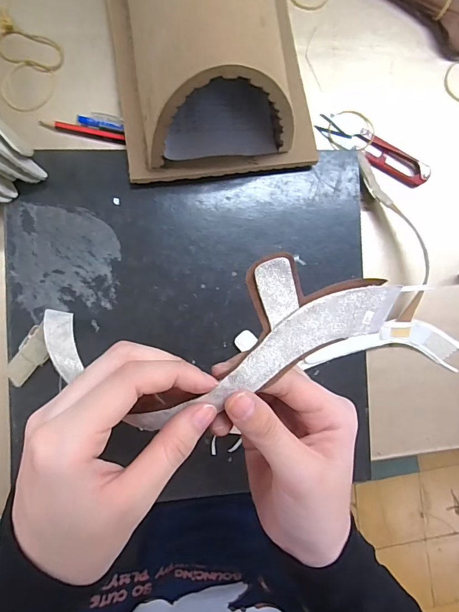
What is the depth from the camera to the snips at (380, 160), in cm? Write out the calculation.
Edges: (319, 115), (427, 179)
Physical size parallel to the image plane ≈ 12.3 cm
Size in the image = √((427 - 319)² + (179 - 115)²) = 126 px
Focal length ≈ 400 px
Distance from the camera = focal length × physical size / size in the image = 400 × 12.3 / 126 = 39.0 cm
